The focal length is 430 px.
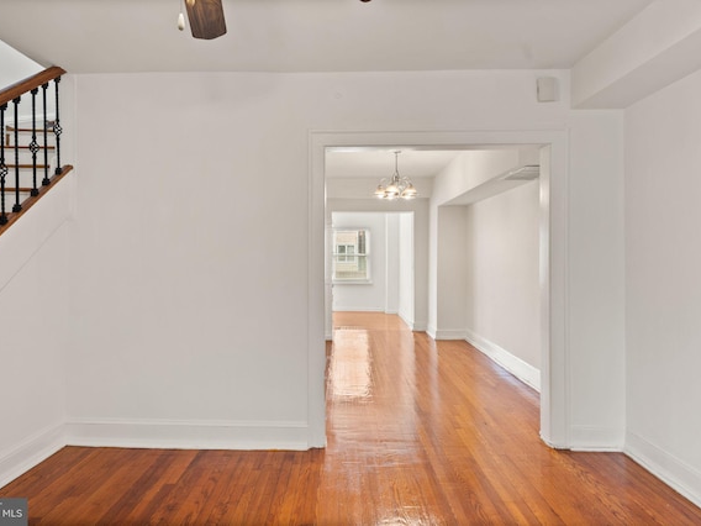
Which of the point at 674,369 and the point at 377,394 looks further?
the point at 377,394

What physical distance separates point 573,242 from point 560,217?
0.19 metres

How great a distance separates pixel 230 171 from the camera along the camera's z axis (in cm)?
301

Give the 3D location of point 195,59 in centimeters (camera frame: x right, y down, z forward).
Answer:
(-102, -134, 281)

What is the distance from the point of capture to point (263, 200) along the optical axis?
3.00 meters

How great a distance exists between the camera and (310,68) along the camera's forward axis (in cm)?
294

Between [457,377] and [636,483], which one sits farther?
[457,377]

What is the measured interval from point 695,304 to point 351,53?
2.47 m

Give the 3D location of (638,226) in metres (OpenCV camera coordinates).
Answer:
(1.88, -0.24, 2.87)

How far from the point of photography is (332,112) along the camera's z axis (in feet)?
9.93

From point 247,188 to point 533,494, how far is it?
2.58 m

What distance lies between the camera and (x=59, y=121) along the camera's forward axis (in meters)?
2.99

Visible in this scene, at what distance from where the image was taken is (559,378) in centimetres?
302

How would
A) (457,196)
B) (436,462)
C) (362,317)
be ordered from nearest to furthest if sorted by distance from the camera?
(436,462) < (457,196) < (362,317)

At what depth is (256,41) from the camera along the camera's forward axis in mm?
2565

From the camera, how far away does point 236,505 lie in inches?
88.6

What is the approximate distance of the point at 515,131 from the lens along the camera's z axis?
3045 mm

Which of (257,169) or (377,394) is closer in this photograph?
(257,169)

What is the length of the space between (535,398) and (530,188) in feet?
7.20

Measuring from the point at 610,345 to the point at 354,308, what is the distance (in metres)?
8.09

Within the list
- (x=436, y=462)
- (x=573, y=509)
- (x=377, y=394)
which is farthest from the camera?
(x=377, y=394)

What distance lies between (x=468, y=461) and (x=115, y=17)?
3364mm

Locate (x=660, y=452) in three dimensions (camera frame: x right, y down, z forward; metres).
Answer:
(1.87, 1.14, 2.66)
